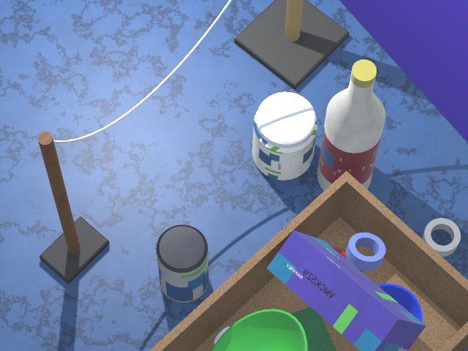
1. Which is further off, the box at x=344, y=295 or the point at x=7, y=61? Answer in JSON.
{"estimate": "point at x=7, y=61"}
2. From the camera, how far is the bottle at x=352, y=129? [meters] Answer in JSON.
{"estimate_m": 1.73}
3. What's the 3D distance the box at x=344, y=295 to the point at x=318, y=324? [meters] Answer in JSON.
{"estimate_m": 0.14}
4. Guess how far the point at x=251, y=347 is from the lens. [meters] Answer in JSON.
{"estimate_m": 1.74}
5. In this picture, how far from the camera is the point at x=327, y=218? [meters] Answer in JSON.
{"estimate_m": 1.85}
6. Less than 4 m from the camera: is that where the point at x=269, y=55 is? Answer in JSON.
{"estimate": true}
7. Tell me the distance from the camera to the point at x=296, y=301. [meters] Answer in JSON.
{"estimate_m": 1.85}
